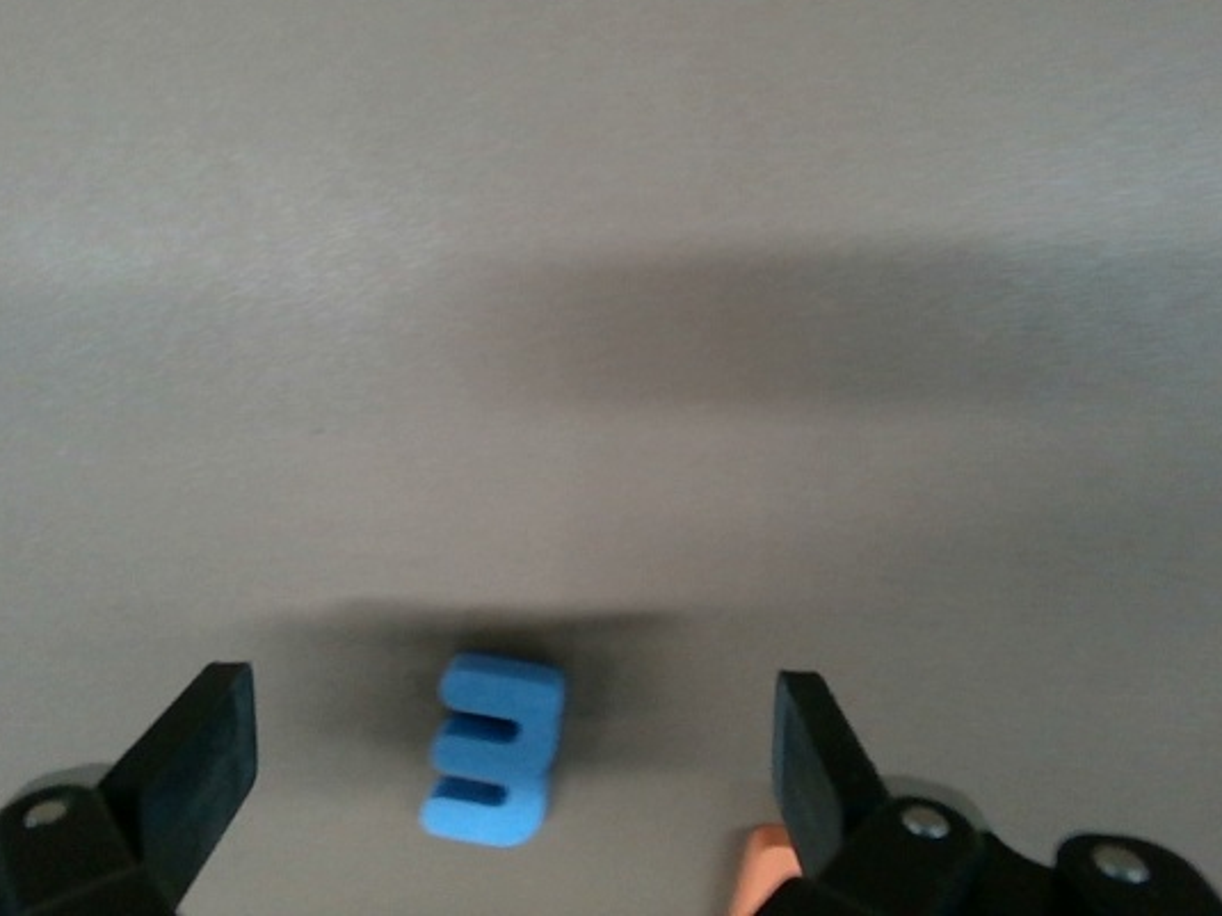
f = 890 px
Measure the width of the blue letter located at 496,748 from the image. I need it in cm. 2.4 centimetres.
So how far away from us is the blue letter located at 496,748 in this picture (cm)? 17.7 centimetres.
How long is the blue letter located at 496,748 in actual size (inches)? 1.5 inches.
